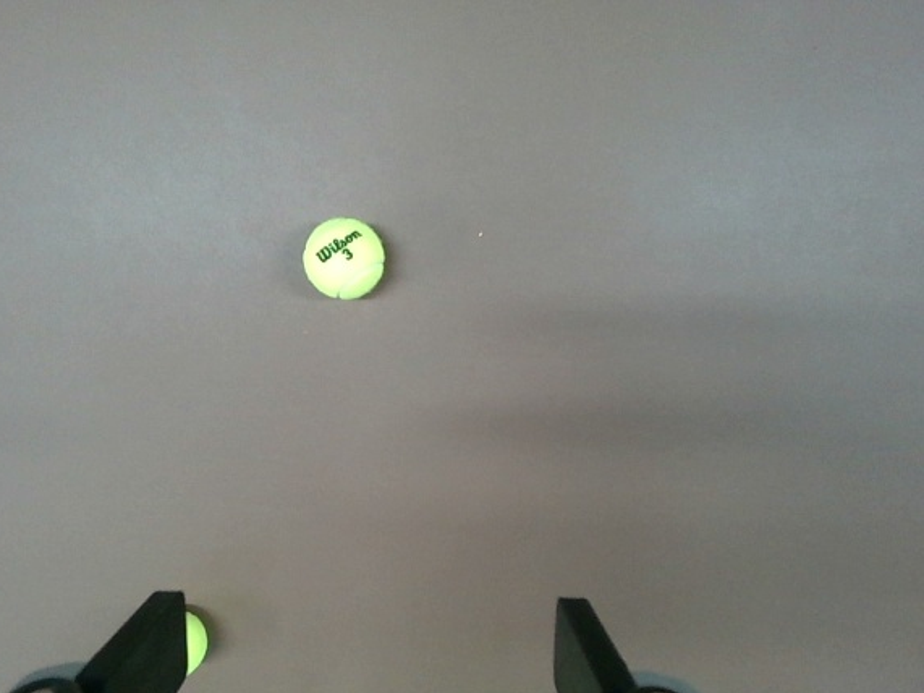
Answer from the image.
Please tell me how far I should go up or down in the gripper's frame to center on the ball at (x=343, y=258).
143 millimetres up.
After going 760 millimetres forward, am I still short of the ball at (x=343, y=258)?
No.
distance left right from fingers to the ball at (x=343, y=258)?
45 millimetres to the left.
